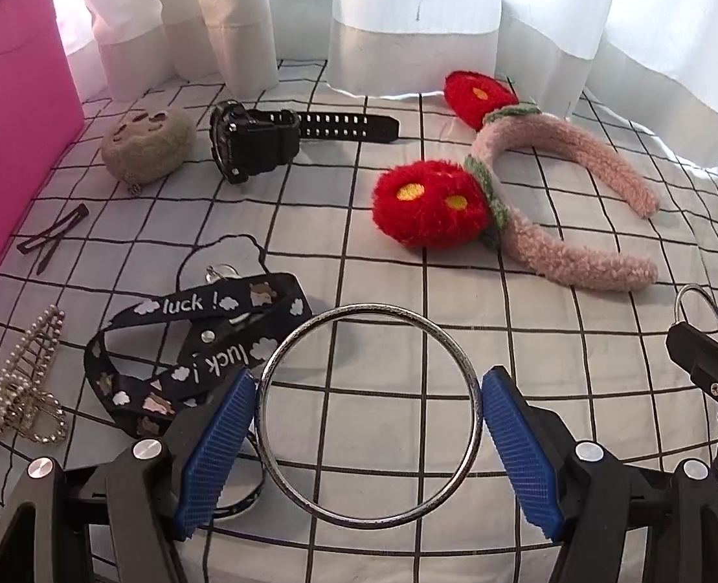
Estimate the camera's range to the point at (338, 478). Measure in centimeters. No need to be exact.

About 17 centimeters.

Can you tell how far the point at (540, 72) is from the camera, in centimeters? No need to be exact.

About 29 centimeters.

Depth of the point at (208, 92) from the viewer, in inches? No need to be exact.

About 13 inches.

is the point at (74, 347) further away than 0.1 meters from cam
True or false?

True.

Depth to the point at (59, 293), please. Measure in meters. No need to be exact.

About 0.21 meters.

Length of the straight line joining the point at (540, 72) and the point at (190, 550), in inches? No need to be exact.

About 17 inches.

